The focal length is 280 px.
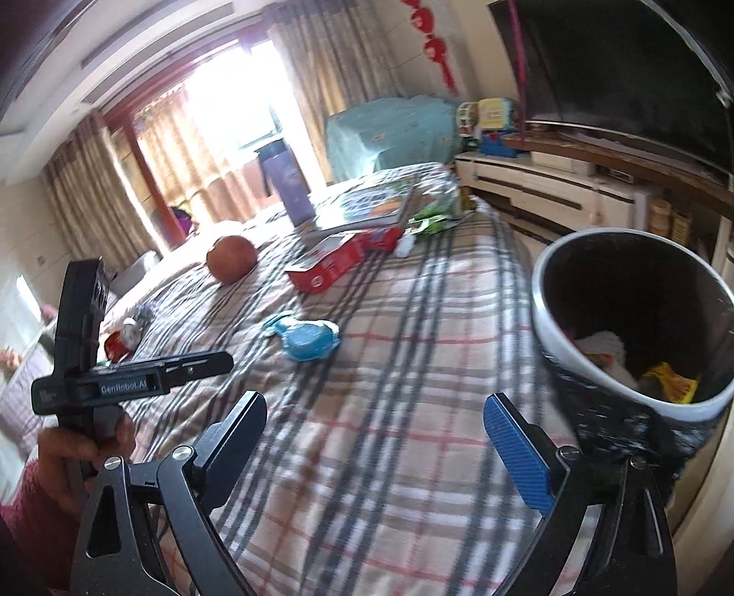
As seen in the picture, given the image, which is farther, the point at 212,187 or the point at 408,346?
the point at 212,187

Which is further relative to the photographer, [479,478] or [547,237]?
[547,237]

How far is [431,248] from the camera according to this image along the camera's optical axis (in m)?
0.304

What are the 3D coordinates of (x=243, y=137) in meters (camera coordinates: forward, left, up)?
(2.922, 1.717, 2.366)

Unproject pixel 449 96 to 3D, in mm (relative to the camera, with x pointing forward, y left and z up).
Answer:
(1491, -536, 1536)

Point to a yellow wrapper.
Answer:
(670, 385)

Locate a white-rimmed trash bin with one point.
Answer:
(632,321)

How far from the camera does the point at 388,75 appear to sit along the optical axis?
192.8 cm

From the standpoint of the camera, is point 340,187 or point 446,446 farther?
point 340,187

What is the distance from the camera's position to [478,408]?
0.497 ft

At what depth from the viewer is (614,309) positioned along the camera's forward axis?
0.213m

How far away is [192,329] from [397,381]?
33.1cm

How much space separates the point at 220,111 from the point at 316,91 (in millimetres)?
1782

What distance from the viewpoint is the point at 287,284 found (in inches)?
14.10

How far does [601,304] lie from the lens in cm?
21.6

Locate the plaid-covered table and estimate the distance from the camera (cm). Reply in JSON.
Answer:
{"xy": [413, 366], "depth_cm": 19.3}

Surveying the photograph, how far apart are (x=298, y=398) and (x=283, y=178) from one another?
0.474m

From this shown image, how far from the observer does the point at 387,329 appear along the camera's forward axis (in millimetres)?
228

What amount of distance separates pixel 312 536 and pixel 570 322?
0.267 m

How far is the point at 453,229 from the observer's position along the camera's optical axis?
322 millimetres
